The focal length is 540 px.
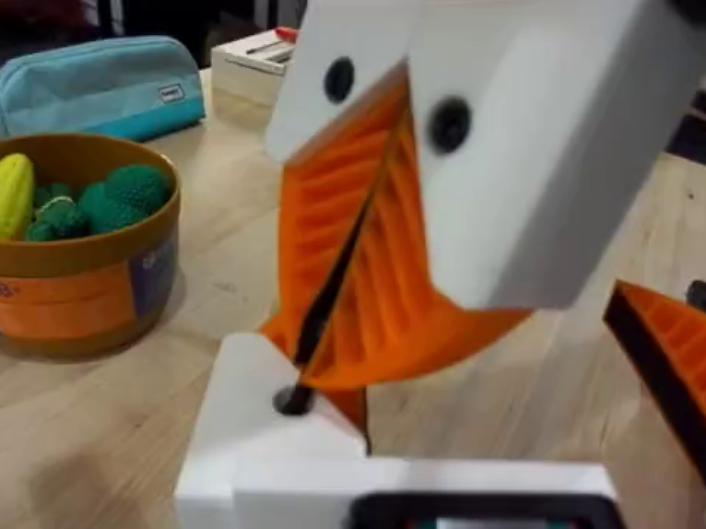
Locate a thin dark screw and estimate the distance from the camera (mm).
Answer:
(334, 296), 160 mm

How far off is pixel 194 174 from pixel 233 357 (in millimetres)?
469

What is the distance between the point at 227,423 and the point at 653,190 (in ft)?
2.457

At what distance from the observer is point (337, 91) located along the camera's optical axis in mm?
153

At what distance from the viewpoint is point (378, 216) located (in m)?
0.141

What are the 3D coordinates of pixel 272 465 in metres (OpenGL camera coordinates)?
(-0.014, -0.036, -0.097)

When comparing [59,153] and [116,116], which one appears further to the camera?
[116,116]

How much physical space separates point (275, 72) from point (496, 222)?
0.660m

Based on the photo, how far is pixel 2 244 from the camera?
0.280 metres

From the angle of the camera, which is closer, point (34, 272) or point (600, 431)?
point (34, 272)

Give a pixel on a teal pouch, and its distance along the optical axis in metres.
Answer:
(94, 81), 0.527 metres

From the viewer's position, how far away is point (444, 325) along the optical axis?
122 mm

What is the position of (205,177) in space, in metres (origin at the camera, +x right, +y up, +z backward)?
(-0.154, 0.091, -0.564)

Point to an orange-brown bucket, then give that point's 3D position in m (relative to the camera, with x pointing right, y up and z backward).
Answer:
[50, 285], at (-0.168, -0.012, -0.301)

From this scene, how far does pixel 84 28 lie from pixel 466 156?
309.3cm

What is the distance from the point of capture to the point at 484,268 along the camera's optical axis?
0.343ft

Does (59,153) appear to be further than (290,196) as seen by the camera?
Yes

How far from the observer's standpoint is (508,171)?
0.333 ft

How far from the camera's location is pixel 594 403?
0.385m

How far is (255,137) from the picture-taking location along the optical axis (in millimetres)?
661
